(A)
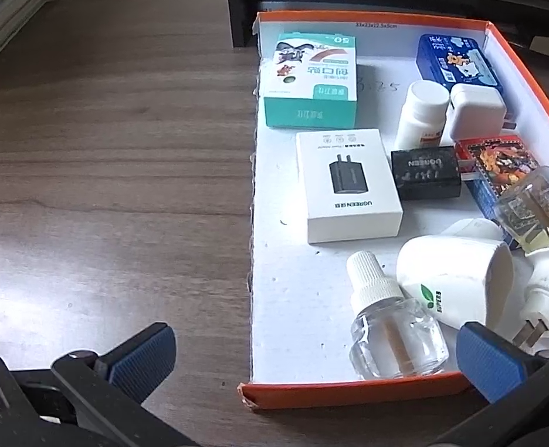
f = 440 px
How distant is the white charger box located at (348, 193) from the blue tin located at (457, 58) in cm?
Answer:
18.9
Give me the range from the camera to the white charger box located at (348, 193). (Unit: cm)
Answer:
26.1
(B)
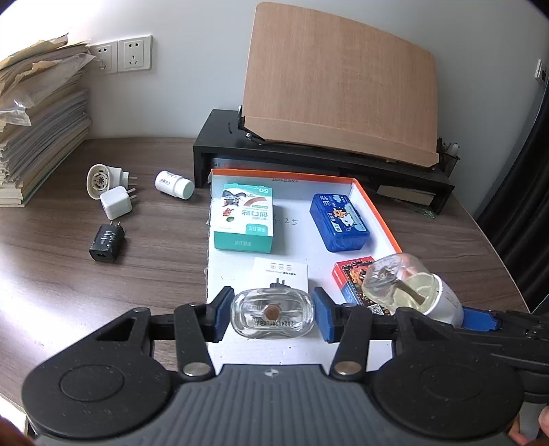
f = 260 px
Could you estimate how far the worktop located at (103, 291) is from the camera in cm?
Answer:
23.9
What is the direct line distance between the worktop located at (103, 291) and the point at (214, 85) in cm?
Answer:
45.5
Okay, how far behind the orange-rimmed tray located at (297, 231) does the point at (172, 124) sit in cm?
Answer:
16.8
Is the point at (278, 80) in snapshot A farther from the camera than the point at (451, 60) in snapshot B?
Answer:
No
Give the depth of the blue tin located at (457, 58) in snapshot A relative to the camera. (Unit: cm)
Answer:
34.1
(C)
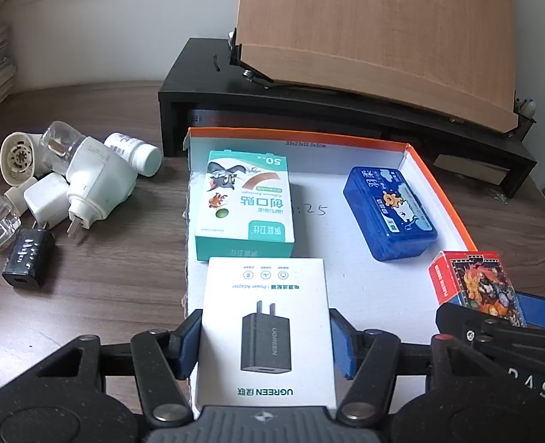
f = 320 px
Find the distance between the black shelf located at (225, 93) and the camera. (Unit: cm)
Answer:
27.4
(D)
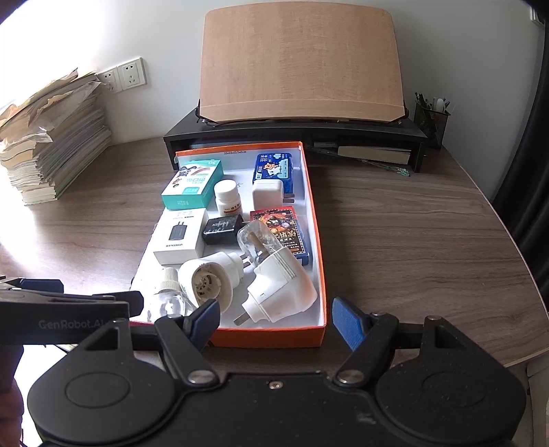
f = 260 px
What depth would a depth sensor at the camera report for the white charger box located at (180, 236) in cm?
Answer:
29.9
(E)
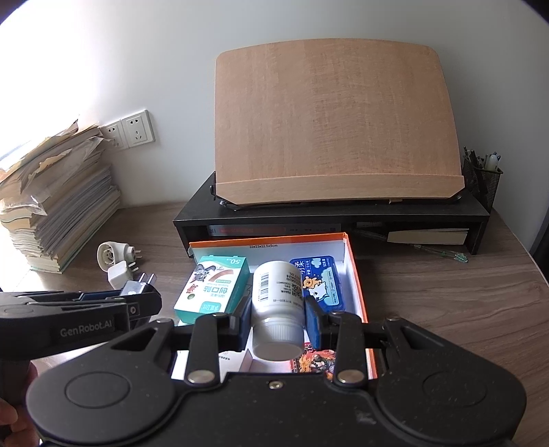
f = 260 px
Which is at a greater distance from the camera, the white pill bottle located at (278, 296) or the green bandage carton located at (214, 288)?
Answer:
green bandage carton
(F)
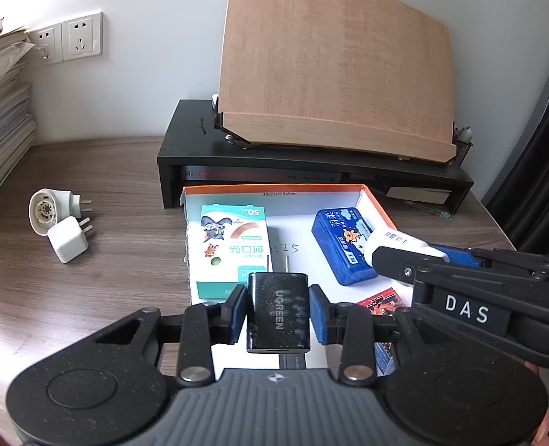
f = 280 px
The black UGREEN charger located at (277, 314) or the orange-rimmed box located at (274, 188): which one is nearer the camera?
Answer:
black UGREEN charger
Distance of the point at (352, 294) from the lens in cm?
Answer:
28.1
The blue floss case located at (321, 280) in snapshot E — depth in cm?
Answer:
29.7
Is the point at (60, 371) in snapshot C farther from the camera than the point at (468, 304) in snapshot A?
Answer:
No
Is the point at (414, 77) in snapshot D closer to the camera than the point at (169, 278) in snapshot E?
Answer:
No
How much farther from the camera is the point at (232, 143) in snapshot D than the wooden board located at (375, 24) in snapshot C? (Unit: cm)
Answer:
14.9
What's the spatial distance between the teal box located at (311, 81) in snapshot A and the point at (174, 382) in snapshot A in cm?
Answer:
23.4
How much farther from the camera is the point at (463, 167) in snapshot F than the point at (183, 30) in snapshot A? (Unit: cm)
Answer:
19.4
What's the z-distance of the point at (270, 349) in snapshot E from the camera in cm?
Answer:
11.6
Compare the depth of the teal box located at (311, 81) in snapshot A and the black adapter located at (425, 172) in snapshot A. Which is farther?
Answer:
teal box
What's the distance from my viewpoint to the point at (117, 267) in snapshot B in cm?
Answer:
26.7
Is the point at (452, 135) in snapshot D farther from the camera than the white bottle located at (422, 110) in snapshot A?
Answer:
Yes
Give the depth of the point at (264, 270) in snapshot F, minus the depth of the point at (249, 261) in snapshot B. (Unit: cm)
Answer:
-5.6
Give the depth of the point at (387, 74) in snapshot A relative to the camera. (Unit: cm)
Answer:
37.9
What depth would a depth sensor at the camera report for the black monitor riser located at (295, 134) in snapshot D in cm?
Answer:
42.7
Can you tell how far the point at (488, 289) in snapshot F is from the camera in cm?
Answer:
7.2
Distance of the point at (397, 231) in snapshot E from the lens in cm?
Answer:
35.4
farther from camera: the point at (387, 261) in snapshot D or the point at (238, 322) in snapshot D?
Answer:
point at (387, 261) in snapshot D
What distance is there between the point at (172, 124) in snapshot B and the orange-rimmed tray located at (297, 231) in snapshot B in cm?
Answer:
40.2
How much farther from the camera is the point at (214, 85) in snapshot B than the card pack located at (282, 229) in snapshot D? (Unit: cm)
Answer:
16.3
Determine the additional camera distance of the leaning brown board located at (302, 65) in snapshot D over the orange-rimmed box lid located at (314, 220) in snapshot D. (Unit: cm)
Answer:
11.8
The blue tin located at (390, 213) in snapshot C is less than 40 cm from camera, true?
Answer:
Yes
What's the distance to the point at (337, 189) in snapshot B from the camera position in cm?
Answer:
40.3
